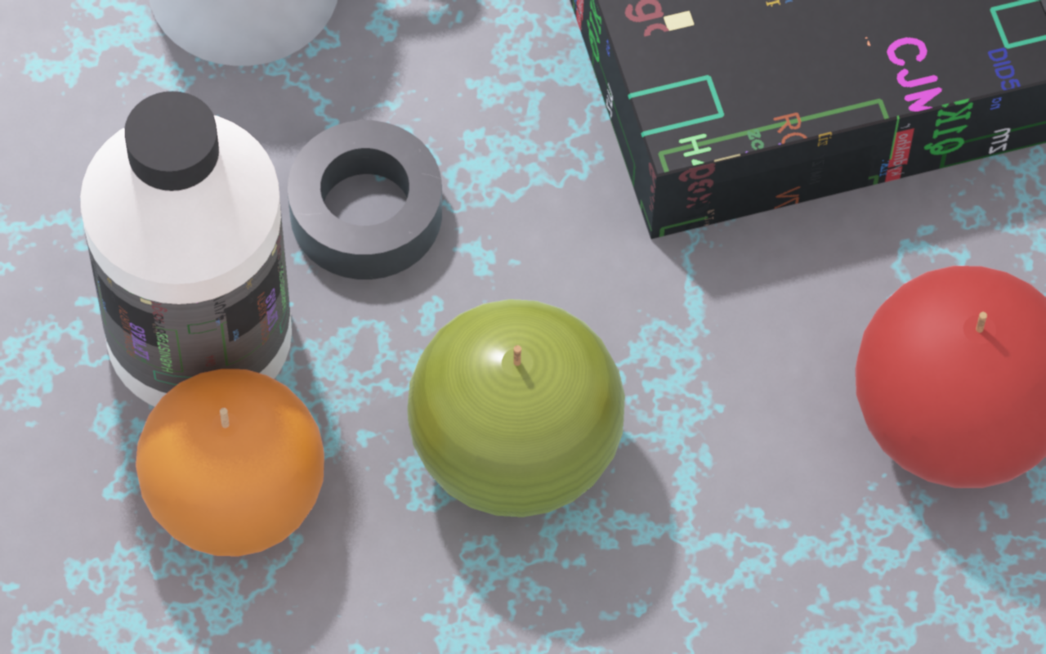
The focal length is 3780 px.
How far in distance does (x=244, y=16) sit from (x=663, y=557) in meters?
0.250

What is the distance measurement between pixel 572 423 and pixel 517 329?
37 millimetres

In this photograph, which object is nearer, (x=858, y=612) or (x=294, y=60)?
(x=858, y=612)

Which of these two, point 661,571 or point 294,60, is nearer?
point 661,571

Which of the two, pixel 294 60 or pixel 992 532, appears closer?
pixel 992 532

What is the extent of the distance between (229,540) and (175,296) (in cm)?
8.6

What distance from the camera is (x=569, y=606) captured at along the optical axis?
129.8cm

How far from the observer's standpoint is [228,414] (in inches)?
49.78

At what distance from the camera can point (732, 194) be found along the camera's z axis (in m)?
1.350

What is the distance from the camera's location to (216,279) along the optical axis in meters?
1.245

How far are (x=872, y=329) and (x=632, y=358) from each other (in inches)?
3.75

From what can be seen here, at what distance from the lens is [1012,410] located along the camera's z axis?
1266 millimetres

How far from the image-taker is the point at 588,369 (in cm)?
127.0

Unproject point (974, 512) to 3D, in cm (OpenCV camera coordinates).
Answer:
(15.7, 6.5, 131.6)

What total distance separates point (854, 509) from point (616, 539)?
0.084 m

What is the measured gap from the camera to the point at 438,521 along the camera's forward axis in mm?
1312

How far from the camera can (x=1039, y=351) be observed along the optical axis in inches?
50.03

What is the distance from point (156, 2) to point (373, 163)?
103mm

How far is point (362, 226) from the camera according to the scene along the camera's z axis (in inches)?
52.89

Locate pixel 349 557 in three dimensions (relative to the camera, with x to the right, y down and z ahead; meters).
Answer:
(-0.060, 0.080, 1.305)

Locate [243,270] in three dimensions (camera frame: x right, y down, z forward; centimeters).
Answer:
(-9.3, -1.9, 125.1)
